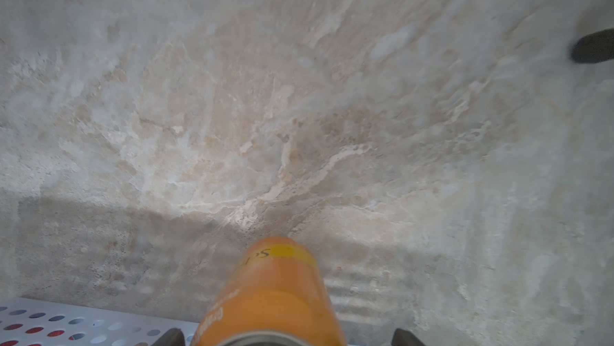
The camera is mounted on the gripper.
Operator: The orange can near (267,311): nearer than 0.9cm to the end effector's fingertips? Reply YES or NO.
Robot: NO
